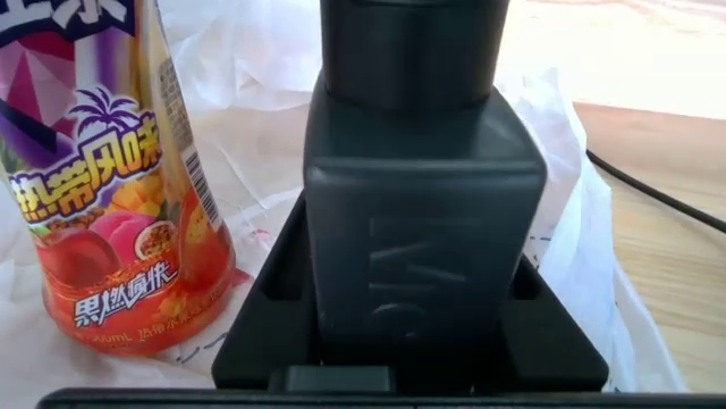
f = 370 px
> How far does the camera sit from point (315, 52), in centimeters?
22.8 cm from the camera.
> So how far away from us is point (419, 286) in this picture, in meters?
Around 0.065 m.
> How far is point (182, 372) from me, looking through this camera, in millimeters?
128 mm or so.
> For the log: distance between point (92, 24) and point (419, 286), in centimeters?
Looks like 9.5 cm.
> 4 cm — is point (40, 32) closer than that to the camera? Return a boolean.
false
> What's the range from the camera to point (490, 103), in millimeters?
About 66 mm.
